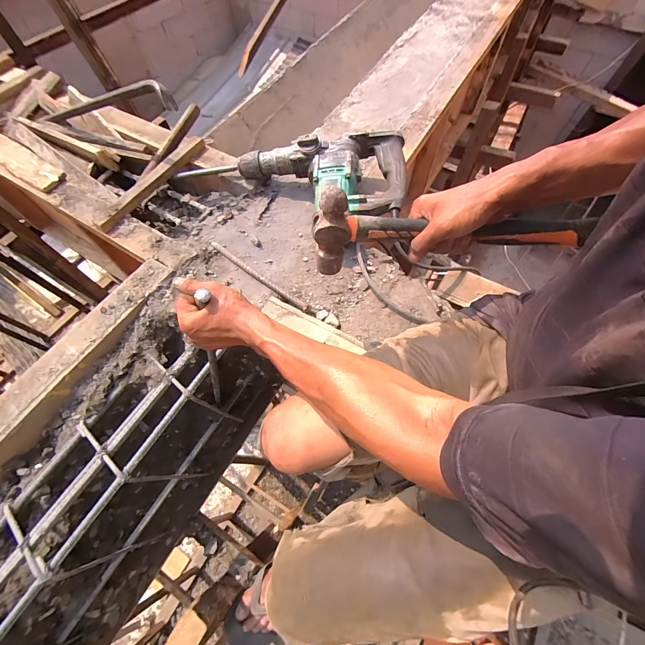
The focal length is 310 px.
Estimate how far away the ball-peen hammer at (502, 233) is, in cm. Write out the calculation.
Edges: (316, 251), (597, 220)
Real span across the line of sight ≈ 35.8 cm
Span in the image = √((597 - 316)² + (251 - 220)²) = 283 px
Depth = focal length · real span / span in the image = 310 · 35.8 / 283 = 39.2 cm
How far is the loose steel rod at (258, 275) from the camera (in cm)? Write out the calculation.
Edges: (210, 243), (308, 311)
Real span across the line of sight ≈ 24.0 cm
Span in the image = √((308 - 210)² + (311 - 243)²) = 119 px
Depth = focal length · real span / span in the image = 310 · 24.0 / 119 = 62.5 cm
